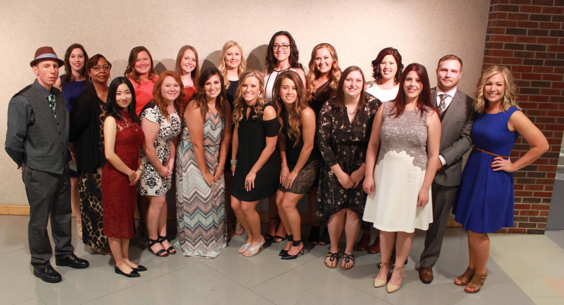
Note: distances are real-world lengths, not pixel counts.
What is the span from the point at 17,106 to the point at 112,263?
1.52 m

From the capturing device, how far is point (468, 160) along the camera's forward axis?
311cm

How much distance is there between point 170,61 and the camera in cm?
435

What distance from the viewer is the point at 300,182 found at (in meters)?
3.44

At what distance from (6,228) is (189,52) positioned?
9.27ft

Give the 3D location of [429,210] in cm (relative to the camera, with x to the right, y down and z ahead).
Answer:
(112, 44, 296)

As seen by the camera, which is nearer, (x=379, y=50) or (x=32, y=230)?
(x=32, y=230)

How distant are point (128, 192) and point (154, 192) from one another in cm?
35

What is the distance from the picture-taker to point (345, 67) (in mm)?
4277

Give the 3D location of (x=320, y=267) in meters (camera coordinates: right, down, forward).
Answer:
(0.35, 1.03, 3.43)

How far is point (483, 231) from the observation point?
2969 millimetres

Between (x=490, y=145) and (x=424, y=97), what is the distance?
0.64 m

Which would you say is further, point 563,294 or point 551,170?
point 551,170

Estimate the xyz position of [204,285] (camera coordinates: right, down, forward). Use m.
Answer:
(-0.62, 1.07, 3.11)

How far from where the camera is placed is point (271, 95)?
145 inches

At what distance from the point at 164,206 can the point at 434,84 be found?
124 inches

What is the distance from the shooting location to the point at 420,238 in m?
4.13

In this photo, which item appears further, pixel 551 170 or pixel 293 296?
pixel 551 170

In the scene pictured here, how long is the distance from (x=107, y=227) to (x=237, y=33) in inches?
95.8

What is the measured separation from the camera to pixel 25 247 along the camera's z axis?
375cm

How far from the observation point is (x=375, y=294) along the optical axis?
3031mm
